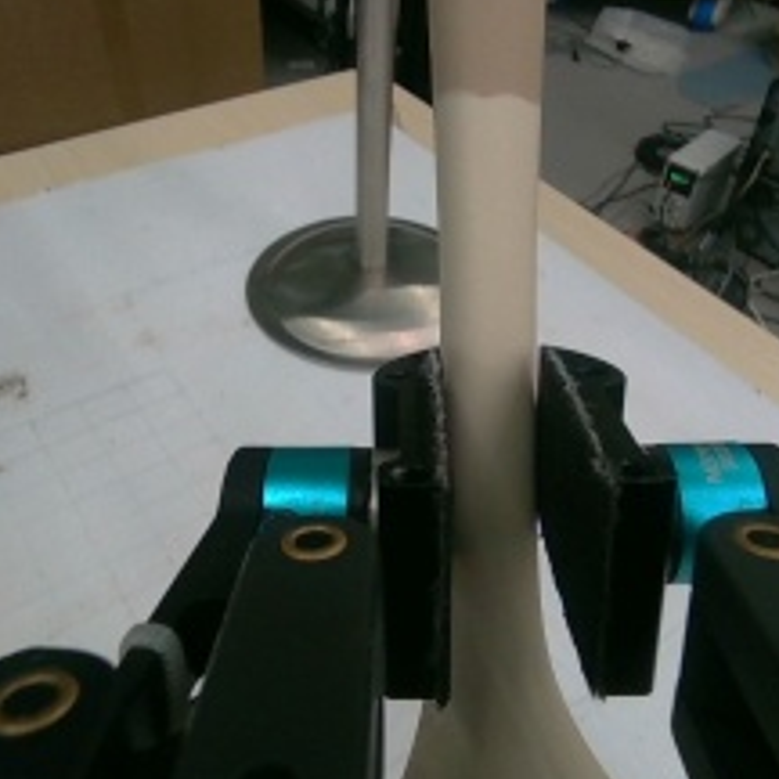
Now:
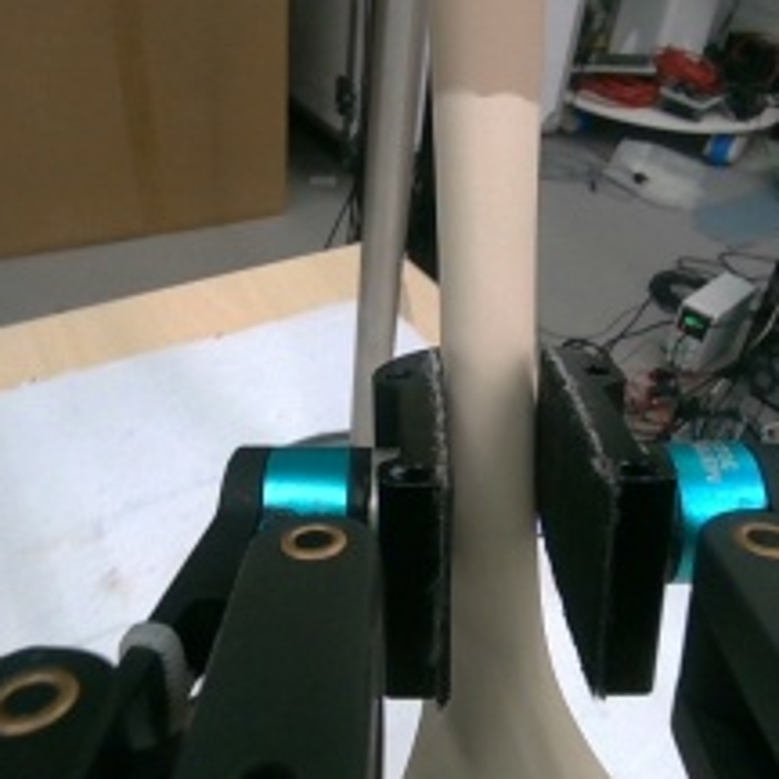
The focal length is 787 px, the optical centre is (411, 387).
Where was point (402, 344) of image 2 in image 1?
[396, 146]
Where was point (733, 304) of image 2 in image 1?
[718, 159]
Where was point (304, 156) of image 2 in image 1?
[279, 41]
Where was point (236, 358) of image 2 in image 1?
[239, 164]
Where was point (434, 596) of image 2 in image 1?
on the gripper
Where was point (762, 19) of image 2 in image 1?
out of view
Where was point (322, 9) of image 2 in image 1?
out of view
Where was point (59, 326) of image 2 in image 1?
[65, 149]
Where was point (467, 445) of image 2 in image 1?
moved
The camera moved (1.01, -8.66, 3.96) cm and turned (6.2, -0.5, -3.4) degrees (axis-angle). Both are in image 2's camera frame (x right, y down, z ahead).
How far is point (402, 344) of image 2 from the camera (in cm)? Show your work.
In image 1: (396, 146)
Lens distortion: small
With the camera's turn undone = (396, 146) rotated by (-6.2, 0.5, 3.4) degrees = (415, 236)
Parallax in y = 236 - 344 = -108 px
Pixels from centre = 236 - 387 = -151 px
Depth = (focal length * move down - pixels from centre * move ahead) / parallax = (787 * (-8.66) - (-151) * 3.96) / (-108) = (-6815.42 - (-597.96)) / (-108) = -6217.46 / (-108) = 57.6 cm
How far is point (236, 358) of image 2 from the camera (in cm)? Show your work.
In image 1: (239, 164)
Lens distortion: small
With the camera's turn undone = (239, 164) rotated by (-6.2, 0.5, 3.4) degrees = (261, 245)
Parallax in y = 245 - 358 = -113 px
Pixels from centre = 245 - 387 = -142 px
Depth = (focal length * move down - pixels from centre * move ahead) / parallax = (787 * (-8.66) - (-142) * 3.96) / (-113) = (-6815.42 - (-562.32)) / (-113) = -6253.1 / (-113) = 55.3 cm
